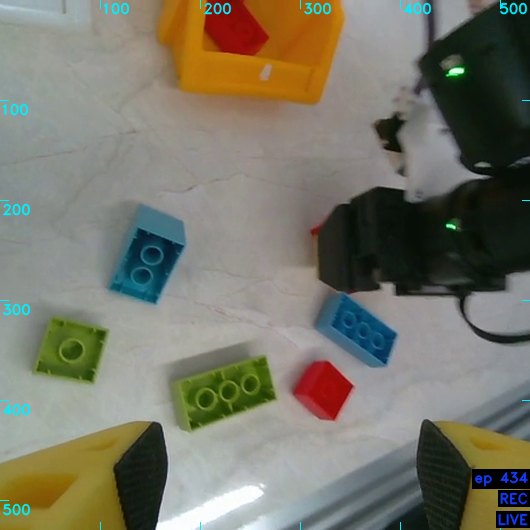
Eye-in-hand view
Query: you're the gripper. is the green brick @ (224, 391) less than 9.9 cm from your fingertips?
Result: nope
